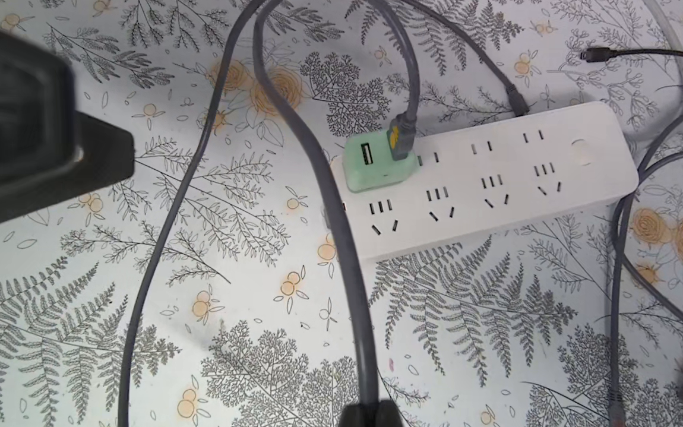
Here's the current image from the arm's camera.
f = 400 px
depth at the spot at (x=579, y=39) (mm): 345
depth to the spot at (x=394, y=300) (mm): 294
lens-to-spot at (x=240, y=338) distance (mm): 286
nearest pick (the spot at (x=379, y=426), the spot at (x=656, y=280)): spot at (x=379, y=426)
the spot at (x=644, y=335) distance from viewpoint (mm): 293
real distance the spot at (x=379, y=426) to the spot at (x=394, y=300) (mm): 212
depth at the spot at (x=405, y=370) (mm): 284
the spot at (x=405, y=370) → the spot at (x=579, y=39) length (mm): 310
